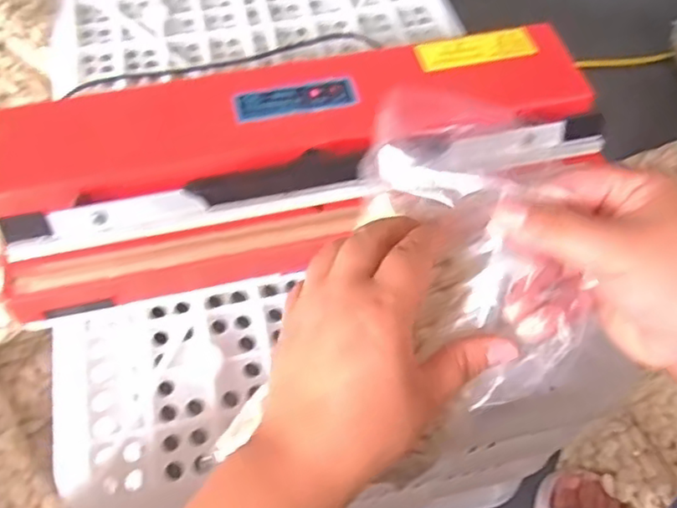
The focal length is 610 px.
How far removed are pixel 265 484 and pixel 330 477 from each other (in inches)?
1.01

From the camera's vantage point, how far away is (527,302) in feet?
0.924

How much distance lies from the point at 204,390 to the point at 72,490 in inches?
4.06

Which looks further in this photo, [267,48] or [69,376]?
[267,48]

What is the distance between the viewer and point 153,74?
0.616 meters

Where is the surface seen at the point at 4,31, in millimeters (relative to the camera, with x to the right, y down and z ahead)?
(-341, -227, 613)

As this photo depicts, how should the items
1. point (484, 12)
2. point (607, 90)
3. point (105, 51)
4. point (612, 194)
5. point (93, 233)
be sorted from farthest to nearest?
point (484, 12) > point (607, 90) > point (105, 51) > point (93, 233) > point (612, 194)

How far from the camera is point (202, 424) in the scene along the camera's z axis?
421 millimetres

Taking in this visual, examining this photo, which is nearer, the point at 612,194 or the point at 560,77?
the point at 612,194

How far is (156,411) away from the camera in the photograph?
42.4 cm

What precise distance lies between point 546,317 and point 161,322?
0.959 feet

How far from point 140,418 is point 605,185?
1.072ft

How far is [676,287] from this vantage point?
0.802ft

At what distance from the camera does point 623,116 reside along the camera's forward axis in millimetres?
992

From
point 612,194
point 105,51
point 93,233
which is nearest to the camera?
point 612,194

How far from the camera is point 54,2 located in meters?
0.662

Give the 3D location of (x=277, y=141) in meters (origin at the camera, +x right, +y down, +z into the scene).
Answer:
(-0.044, -0.080, 0.439)

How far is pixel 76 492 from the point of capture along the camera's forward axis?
38.9 cm

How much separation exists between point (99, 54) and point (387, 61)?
33.4 cm

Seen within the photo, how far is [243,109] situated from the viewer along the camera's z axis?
17.34 inches

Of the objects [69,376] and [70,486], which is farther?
[69,376]

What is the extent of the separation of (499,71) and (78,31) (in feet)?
1.478

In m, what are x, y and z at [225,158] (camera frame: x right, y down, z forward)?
(-0.080, -0.068, 0.432)
